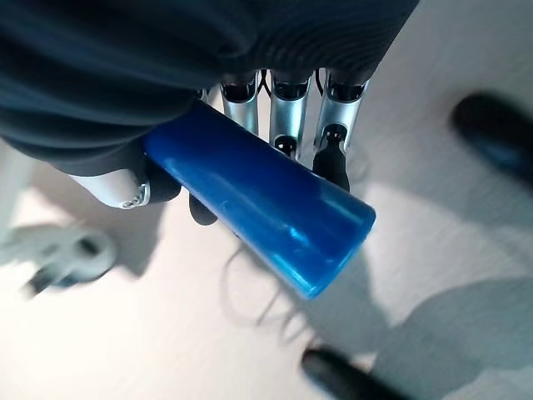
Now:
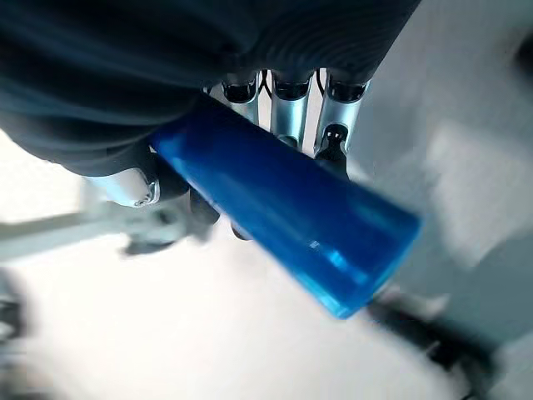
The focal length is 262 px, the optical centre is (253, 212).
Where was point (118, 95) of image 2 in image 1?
on the gripper
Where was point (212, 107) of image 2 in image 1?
on the gripper
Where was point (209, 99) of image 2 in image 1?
on the gripper
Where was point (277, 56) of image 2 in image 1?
on the gripper
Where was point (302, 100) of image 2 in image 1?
on the gripper
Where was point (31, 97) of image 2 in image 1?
on the gripper
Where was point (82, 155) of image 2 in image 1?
on the gripper
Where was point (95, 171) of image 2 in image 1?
on the gripper
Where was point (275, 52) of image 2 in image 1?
on the gripper
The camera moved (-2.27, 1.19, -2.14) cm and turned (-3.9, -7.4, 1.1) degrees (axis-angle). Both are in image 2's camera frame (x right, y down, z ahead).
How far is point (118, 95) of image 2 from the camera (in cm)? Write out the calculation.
Same point in image 1: it moves with the camera, so can't triangulate
Depth by eye ≈ 5.5 cm
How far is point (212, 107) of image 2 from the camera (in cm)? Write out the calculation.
Same point in image 1: it moves with the camera, so can't triangulate
Depth by eye ≈ 10.2 cm
